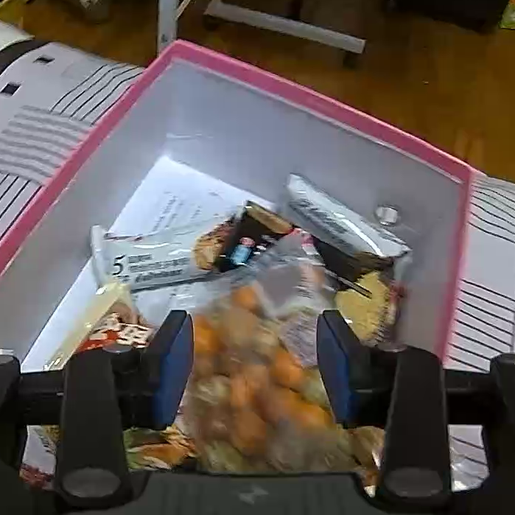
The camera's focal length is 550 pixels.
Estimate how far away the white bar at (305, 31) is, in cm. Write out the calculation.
Physical size ≈ 37.5 cm
Edges: (207, 6), (364, 46)
Apparent size = √((364 − 207)² + (46 − 6)²) = 162 px
Depth = focal length × physical size ÷ apparent size = 550 × 37.5 ÷ 162 = 127.3 cm
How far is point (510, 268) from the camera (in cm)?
40.4
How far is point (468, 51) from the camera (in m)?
1.392
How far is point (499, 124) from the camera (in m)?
1.217
